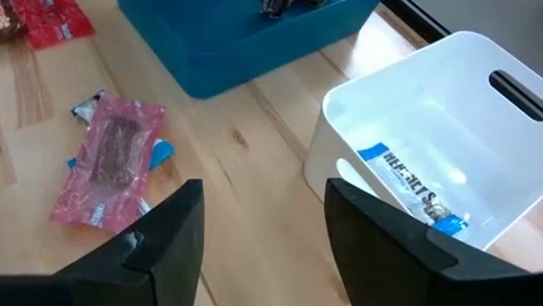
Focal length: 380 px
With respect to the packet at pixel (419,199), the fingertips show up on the left side of the frame.
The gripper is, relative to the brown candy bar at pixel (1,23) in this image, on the right.
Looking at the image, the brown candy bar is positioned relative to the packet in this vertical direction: up.
